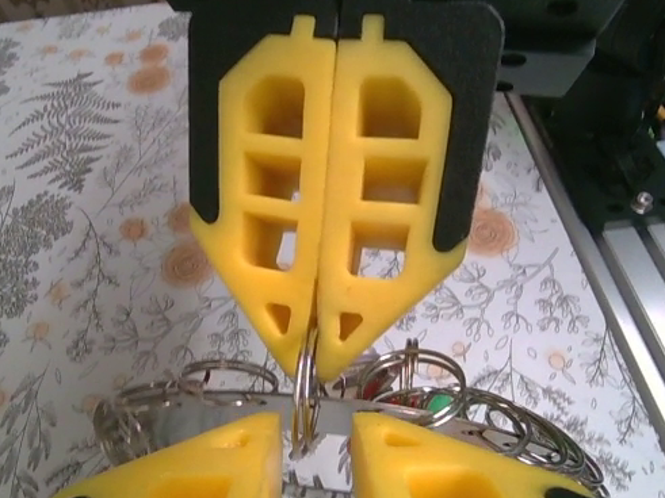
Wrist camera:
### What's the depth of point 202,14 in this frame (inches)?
~3.6 inches.

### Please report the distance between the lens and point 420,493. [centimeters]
~7.4 centimeters.

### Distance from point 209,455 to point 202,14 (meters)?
~0.072 meters.

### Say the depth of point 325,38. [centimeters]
~8.8 centimeters.

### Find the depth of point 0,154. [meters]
~0.433 meters.

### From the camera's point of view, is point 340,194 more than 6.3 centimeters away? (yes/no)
Yes.

